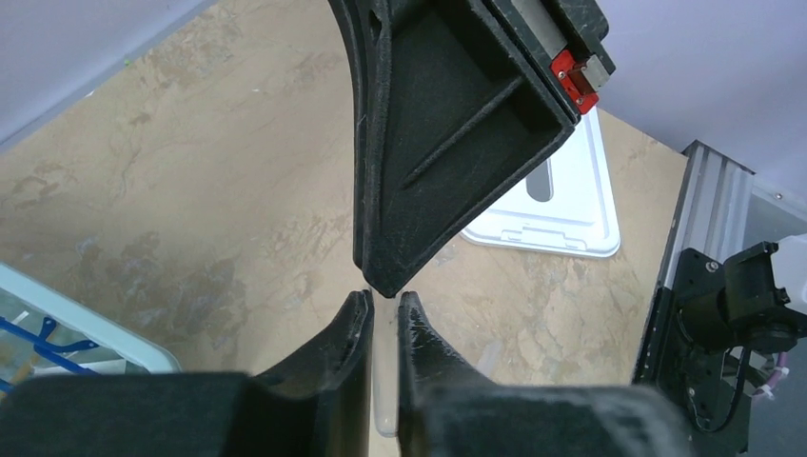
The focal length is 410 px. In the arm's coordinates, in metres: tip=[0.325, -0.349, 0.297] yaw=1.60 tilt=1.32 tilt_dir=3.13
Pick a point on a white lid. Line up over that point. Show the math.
White lid: at (564, 224)
Going straight down, the gripper lands at: (388, 301)
Offset right in the image ≈ 0.246 m
Offset up in the image ≈ 0.197 m
Image right, in the arm's axes = (cos(yaw), sin(yaw)) = (cos(1.60), sin(1.60)) = (-0.029, 1.000)
Image up, in the arm's axes = (-sin(yaw), cos(yaw)) = (-1.000, -0.029)
Move = offset right * image right + offset up * image up = 0.246 * (-0.029, 1.000) + 0.197 * (-1.000, -0.029) = (-0.204, 0.240) m
Target = tip + move = (0.325, -0.349) + (-0.204, 0.240) = (0.121, -0.109) m
Length of the move = sqrt((-0.204)^2 + 0.240^2) = 0.315 m
Lined up before the move (within 0.02 m)? 0.315 >= 0.02, so no
